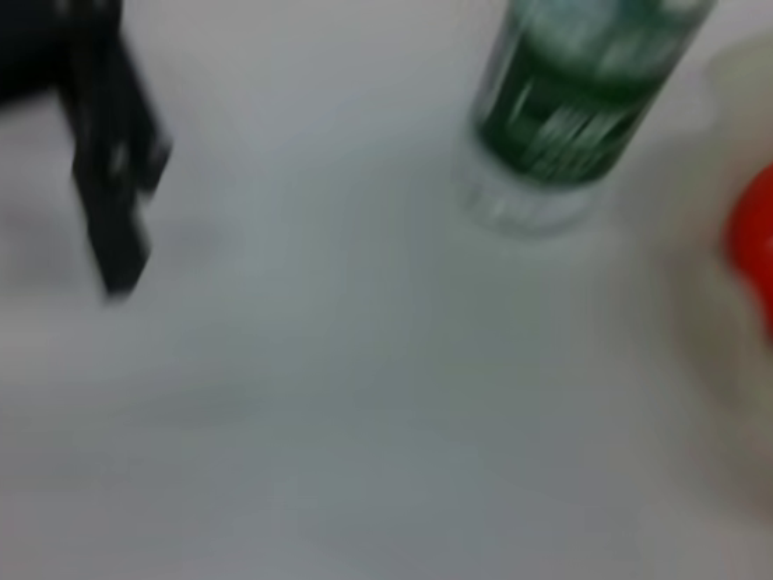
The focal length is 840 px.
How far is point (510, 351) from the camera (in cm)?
32.6
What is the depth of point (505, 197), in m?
0.325
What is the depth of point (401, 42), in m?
0.398
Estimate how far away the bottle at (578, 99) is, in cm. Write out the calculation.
True span ≈ 5.8 cm
Opposite edges: (493, 46), (634, 134)
Apparent span = √((634 - 493)² + (134 - 46)²) = 166 px
Depth = focal length × true span / apparent span = 840 × 5.8 / 166 = 29.3 cm
